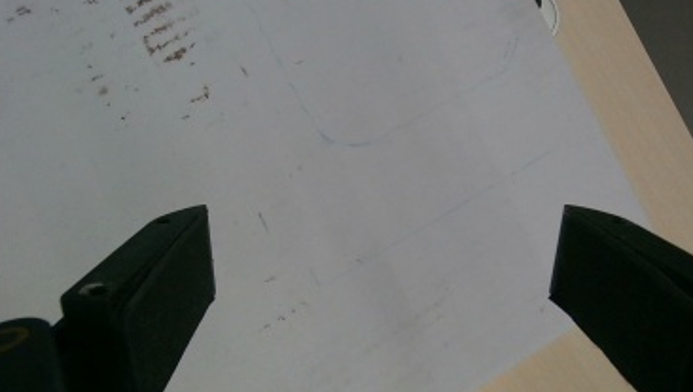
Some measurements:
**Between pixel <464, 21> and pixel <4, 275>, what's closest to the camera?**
Pixel <4, 275>.

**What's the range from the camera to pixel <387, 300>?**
29.2 centimeters.

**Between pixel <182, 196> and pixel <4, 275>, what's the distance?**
12.3 centimeters.

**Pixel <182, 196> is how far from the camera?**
27.9 centimeters.

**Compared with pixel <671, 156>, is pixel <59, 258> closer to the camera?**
Yes.

